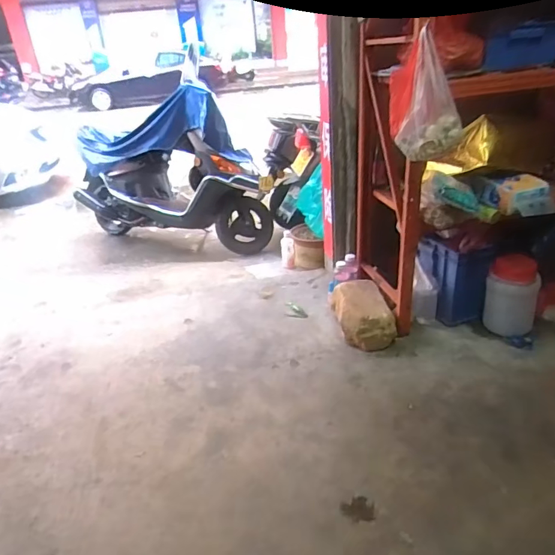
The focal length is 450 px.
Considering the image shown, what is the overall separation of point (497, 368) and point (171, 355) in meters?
1.265

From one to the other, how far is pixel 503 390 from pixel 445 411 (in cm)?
25.8

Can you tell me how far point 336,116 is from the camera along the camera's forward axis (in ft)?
6.179

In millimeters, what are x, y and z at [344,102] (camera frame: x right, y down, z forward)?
(270, -709, 1829)

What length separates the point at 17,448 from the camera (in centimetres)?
142.5

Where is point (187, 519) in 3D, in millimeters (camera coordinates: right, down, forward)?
(-221, 598, 1115)

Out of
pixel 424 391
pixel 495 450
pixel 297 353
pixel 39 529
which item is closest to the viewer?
pixel 39 529

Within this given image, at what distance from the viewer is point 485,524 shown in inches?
43.06

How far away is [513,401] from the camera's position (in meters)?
1.511

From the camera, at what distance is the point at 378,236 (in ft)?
6.591

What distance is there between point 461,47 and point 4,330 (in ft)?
7.362

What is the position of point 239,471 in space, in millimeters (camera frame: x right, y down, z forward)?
(-106, 541, 1261)

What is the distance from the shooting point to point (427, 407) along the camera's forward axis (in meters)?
1.489

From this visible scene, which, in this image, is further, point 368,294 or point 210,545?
point 368,294

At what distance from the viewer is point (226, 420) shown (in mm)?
1451

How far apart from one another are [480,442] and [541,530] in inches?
12.35

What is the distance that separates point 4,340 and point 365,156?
5.914 ft

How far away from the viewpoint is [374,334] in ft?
5.792

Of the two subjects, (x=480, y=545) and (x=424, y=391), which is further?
(x=424, y=391)

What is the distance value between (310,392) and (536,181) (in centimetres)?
110.1

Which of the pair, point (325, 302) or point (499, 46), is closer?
point (499, 46)

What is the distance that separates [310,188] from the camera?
245.6 cm

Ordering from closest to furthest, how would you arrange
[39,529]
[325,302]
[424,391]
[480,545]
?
[480,545]
[39,529]
[424,391]
[325,302]
